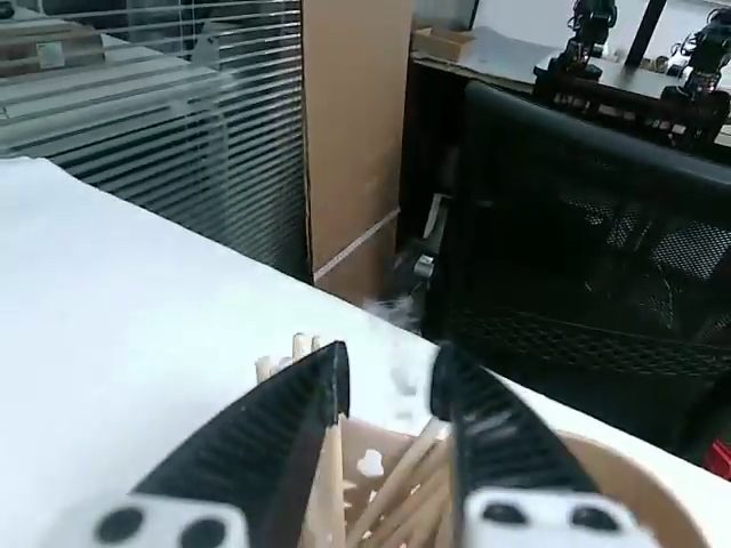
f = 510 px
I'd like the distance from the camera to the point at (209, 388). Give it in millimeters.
The depth is 393mm.
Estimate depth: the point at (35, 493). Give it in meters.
0.312m or so.
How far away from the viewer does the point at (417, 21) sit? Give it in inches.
Approximately 62.7in.
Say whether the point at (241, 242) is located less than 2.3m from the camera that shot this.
Yep
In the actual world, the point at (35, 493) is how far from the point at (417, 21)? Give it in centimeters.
About 161.0cm apart.
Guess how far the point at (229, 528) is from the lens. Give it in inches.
Roughly 3.0in.
